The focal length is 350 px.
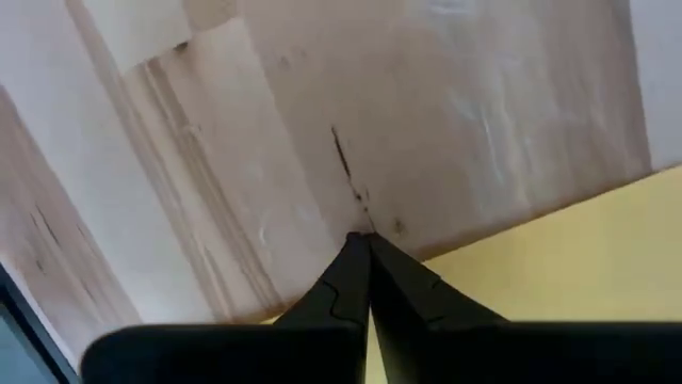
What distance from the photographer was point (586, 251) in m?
0.089

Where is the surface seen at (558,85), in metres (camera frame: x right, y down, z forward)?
(0.047, -0.023, 0.075)

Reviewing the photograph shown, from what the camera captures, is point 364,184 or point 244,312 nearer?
point 364,184

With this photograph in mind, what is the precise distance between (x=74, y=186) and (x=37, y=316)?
0.190 ft

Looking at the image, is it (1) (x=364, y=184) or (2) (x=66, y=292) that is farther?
(2) (x=66, y=292)

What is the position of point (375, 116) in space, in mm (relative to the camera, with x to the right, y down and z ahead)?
(8, -18, 79)

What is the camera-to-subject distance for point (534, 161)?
81mm

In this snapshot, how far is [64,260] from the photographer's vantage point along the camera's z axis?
0.353ft

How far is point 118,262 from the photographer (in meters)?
0.106

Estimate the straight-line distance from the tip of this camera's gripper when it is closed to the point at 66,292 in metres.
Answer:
0.102

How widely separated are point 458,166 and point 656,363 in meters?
0.052

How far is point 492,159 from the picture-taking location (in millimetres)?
81

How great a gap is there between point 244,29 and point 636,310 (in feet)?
0.407

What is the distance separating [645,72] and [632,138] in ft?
0.046

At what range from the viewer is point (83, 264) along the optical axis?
10.7cm

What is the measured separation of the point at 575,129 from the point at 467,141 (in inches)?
0.95

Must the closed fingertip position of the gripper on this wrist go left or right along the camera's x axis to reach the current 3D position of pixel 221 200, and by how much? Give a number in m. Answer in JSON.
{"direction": "left", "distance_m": 0.043}

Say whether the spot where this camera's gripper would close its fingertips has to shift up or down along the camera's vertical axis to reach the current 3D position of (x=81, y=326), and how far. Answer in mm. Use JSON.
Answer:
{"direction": "down", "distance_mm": 27}

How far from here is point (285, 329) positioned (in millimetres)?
34

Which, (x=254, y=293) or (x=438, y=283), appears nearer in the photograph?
(x=438, y=283)

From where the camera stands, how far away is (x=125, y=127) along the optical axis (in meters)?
0.089

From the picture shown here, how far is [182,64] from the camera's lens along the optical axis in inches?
3.38

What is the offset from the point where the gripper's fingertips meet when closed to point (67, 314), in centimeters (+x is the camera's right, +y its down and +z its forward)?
(-10.3, 2.2, 0.7)

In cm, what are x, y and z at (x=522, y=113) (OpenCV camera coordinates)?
(4.1, -1.8, 7.8)

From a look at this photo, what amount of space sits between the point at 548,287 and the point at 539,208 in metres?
0.023
